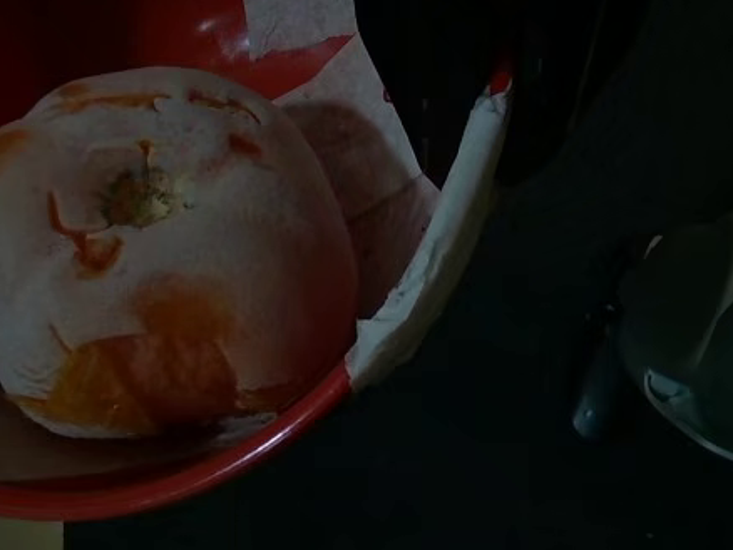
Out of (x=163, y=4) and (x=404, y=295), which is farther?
(x=163, y=4)

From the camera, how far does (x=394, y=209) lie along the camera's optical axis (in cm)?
13.1

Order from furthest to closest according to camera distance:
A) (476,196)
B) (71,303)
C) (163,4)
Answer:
(163,4), (71,303), (476,196)

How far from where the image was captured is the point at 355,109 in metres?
0.137

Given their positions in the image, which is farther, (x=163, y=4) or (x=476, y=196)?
(x=163, y=4)

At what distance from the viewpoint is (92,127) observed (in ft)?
0.367

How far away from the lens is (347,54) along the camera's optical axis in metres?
0.140

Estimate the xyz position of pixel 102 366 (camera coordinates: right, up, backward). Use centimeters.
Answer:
(-3.8, -1.3, -10.3)

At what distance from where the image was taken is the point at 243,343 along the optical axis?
10.3cm

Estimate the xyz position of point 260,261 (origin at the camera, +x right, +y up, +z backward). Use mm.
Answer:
(-16, 2, -102)

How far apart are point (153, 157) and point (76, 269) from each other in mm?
20

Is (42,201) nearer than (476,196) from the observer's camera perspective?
No

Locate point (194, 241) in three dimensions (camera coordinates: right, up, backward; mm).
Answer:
(-25, 5, -102)

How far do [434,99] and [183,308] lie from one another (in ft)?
0.168

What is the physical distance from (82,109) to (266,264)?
4.3 cm

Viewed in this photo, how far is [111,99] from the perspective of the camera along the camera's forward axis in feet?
0.382

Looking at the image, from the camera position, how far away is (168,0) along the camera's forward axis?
0.165 meters

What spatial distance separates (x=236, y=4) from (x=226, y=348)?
0.290ft

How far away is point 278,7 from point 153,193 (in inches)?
2.48

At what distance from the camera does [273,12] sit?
0.149 metres

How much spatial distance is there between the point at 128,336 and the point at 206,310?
0.039 ft

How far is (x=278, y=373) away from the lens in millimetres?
104

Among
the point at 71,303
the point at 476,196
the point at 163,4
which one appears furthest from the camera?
the point at 163,4
